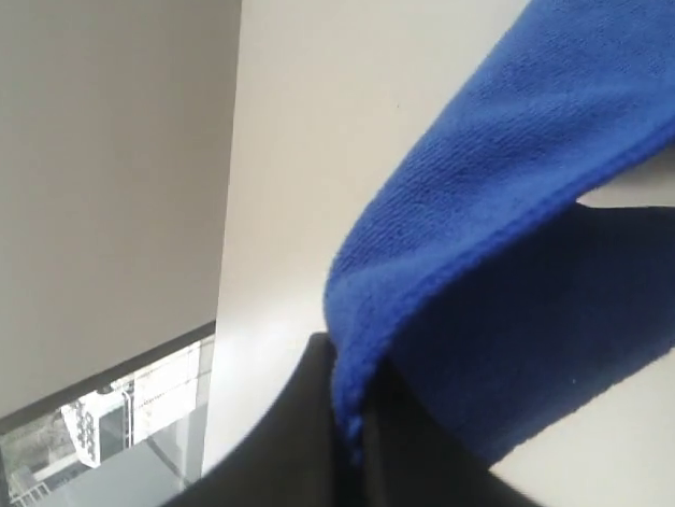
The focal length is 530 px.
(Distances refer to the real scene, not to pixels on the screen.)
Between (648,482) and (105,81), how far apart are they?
2.283 ft

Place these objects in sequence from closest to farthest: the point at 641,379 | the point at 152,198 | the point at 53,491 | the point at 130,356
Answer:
the point at 641,379, the point at 152,198, the point at 130,356, the point at 53,491

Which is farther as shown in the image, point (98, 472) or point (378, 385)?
point (98, 472)

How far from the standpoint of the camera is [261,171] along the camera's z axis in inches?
20.88

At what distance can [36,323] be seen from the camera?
87.6 centimetres

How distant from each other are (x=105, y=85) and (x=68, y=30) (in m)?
0.089

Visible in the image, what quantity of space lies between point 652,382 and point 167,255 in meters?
0.862

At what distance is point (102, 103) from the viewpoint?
692 mm

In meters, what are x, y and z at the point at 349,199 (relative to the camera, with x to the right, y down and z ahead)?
(0.011, -0.047, 0.460)

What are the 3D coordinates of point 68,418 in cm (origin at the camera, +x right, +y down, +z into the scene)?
(-142.2, 86.6, 286.3)

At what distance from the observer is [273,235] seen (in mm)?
542

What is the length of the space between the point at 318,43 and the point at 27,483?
9.798ft

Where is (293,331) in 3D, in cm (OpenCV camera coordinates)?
(-4.6, 8.1, 55.9)

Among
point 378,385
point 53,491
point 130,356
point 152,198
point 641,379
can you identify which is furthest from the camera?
point 53,491

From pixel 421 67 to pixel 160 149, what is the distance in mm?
550

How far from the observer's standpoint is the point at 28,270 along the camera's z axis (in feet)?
2.628

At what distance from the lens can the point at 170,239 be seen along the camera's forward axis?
99.3 cm

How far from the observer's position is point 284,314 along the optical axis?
22.11 inches

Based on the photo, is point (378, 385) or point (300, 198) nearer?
point (378, 385)

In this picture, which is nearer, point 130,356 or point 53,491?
point 130,356

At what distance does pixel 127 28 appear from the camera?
64.1cm

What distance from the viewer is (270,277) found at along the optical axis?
1.846ft

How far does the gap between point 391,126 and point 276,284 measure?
0.738 feet
